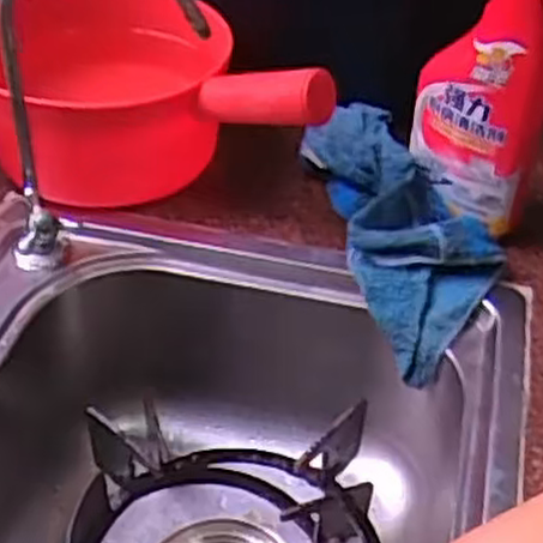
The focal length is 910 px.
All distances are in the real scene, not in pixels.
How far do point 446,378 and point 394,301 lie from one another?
65 mm

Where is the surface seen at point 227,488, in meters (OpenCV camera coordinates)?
(-0.034, 0.169, 0.717)

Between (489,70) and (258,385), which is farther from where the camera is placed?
(258,385)

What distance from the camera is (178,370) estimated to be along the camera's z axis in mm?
733

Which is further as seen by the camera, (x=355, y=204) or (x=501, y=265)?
(x=355, y=204)

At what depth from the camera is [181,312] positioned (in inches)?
27.22

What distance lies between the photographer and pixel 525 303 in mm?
639

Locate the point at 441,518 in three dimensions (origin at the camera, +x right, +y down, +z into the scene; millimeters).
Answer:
(123, 179, 656)

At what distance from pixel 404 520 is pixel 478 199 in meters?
0.246

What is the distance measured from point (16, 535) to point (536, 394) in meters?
0.387

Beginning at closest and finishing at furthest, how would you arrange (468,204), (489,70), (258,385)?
(489,70) → (468,204) → (258,385)

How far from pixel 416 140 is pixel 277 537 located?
0.315 metres

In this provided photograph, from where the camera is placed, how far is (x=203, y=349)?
71.9 centimetres

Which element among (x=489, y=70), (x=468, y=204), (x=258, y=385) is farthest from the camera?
(x=258, y=385)

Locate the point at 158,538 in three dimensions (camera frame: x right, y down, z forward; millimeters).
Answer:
(-85, 203, 701)

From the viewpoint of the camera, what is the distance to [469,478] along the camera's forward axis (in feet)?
1.756

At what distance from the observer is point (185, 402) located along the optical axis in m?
0.747

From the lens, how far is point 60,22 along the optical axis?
74.9 centimetres

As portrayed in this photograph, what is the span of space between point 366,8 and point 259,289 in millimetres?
270

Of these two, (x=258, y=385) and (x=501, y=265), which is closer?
(x=501, y=265)

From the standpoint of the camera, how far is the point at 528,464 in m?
0.517

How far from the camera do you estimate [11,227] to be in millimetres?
685

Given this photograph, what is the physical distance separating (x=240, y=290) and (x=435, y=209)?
159 millimetres
